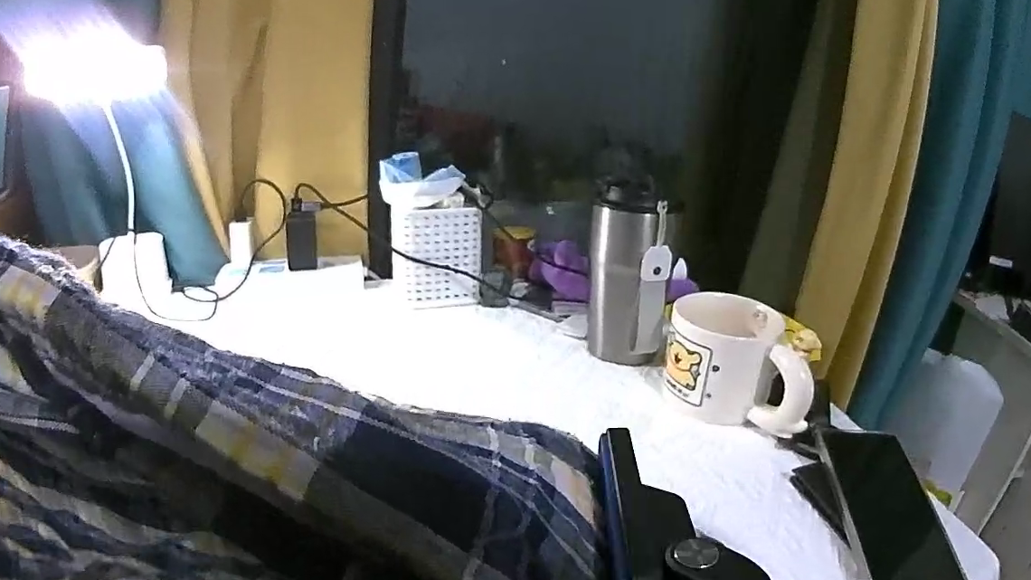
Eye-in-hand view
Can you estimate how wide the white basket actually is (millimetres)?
98
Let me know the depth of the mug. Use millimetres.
416
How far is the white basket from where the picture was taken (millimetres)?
587
